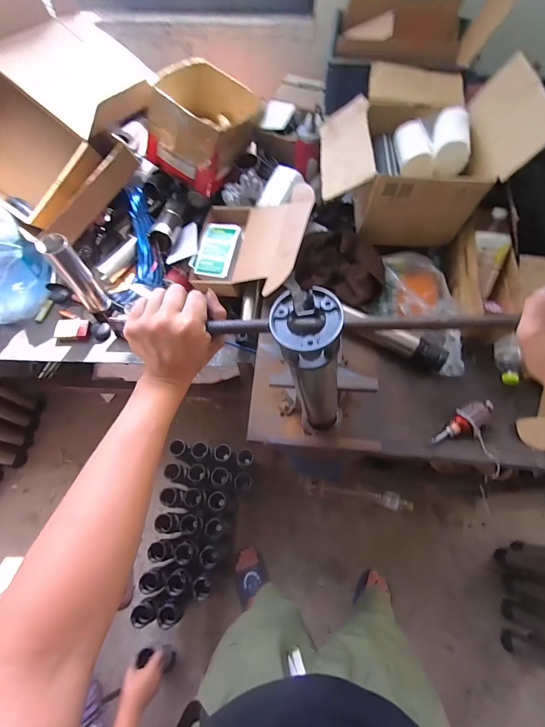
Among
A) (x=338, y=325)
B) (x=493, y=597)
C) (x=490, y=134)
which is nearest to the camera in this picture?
(x=338, y=325)

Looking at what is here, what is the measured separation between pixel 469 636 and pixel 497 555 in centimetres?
30.9

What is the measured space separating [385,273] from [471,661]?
1419 mm

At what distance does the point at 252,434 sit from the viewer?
77.7 centimetres

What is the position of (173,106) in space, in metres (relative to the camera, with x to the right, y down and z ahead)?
(-0.264, -0.687, 0.898)

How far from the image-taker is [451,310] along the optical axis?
816mm

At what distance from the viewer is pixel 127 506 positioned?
0.298 metres

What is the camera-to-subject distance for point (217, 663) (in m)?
0.562

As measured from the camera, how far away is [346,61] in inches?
36.55

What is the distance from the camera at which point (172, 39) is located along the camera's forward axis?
120.1cm

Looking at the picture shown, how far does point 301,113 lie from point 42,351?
1171 millimetres

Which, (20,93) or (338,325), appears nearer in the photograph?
(338,325)

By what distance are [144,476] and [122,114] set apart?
3.516ft

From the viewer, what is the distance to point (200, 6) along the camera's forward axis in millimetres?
1183

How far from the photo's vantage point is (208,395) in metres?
1.520

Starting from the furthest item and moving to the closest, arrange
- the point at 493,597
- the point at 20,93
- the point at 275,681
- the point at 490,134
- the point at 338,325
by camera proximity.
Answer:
the point at 493,597
the point at 20,93
the point at 490,134
the point at 275,681
the point at 338,325

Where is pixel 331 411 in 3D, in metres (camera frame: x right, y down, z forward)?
(0.097, 0.079, 0.554)

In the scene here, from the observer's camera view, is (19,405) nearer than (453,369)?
No

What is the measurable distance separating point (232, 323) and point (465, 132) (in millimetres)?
874

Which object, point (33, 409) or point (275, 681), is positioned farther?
point (33, 409)

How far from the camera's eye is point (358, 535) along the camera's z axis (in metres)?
1.347

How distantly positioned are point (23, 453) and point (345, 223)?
5.242 feet

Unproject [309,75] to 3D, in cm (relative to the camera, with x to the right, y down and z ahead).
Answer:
(13.6, -105.7, 123.3)
